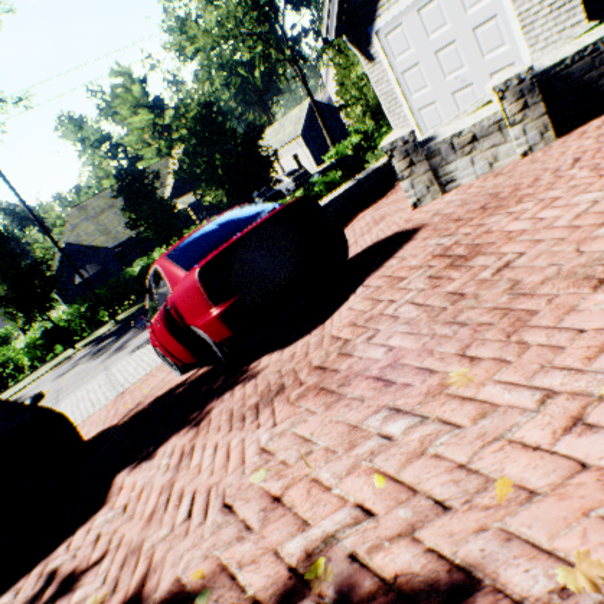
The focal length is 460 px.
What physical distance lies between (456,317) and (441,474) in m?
1.30

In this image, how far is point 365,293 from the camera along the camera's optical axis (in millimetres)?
4282

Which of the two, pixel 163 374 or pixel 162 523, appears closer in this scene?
pixel 162 523

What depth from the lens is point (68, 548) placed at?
12.2 ft

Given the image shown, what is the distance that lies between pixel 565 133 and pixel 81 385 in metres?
15.7

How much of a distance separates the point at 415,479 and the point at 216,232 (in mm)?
3926

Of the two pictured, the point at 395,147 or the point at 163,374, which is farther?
the point at 163,374

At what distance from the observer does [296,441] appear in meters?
2.77

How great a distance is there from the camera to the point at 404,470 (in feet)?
6.81

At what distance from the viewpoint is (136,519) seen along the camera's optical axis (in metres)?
3.35

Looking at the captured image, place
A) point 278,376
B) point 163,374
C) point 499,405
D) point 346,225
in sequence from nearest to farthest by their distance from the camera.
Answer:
1. point 499,405
2. point 278,376
3. point 163,374
4. point 346,225

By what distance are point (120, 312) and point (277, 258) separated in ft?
84.3

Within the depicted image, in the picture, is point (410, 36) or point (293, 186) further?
point (293, 186)

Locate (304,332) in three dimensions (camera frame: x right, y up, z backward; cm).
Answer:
(4, -31, -464)

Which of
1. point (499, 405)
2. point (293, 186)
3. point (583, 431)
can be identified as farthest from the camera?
point (293, 186)

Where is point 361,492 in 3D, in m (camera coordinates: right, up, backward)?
(0.28, -0.88, -2.11)

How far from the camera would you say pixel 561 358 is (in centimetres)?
214

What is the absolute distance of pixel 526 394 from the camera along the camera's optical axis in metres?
2.07

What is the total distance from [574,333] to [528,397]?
465 millimetres

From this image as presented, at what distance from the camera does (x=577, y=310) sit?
7.78 feet

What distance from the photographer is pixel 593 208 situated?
128 inches

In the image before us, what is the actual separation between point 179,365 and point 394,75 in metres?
8.66

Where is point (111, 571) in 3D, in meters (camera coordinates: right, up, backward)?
(-1.18, -1.68, -2.89)
